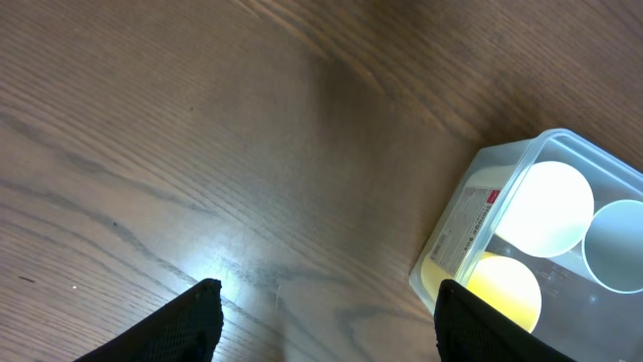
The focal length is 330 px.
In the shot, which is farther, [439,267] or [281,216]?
[281,216]

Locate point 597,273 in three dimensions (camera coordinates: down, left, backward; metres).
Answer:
(0.074, -0.222, -0.262)

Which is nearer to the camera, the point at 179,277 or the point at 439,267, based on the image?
the point at 439,267

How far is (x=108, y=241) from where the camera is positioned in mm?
299

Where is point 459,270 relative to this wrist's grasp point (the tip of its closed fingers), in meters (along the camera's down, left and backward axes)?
(0.033, -0.103, -0.149)

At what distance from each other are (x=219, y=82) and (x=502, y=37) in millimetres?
286

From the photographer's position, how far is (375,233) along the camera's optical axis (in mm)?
328

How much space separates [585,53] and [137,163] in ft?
1.525

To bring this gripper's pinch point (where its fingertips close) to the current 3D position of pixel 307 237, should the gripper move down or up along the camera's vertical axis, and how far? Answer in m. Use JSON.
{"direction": "down", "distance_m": 0.021}

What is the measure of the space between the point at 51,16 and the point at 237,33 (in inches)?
6.25

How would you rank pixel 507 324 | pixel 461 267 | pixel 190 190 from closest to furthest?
pixel 507 324 < pixel 461 267 < pixel 190 190

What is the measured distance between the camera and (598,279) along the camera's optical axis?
260 millimetres

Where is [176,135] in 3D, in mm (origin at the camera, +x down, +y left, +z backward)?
(-43, 136, -300)

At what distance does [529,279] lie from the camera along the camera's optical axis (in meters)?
0.253

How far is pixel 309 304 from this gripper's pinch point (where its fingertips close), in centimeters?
24.7

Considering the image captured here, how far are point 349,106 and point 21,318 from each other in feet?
1.182

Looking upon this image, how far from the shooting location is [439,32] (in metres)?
0.322

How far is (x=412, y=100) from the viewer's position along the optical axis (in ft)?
1.061

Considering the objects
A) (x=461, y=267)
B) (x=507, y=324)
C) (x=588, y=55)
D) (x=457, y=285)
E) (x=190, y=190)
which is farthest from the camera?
(x=588, y=55)

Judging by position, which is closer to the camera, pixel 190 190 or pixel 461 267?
pixel 461 267

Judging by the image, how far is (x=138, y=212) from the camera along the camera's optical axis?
30.1 centimetres

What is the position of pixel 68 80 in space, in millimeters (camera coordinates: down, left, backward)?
(-89, 227, -287)

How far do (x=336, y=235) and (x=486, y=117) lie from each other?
196 millimetres

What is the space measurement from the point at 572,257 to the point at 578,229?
37 mm

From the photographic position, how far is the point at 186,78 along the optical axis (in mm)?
298

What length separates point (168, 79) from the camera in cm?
29.6

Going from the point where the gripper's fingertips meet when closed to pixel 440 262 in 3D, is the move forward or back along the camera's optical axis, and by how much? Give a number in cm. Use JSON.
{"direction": "forward", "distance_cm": 19.0}
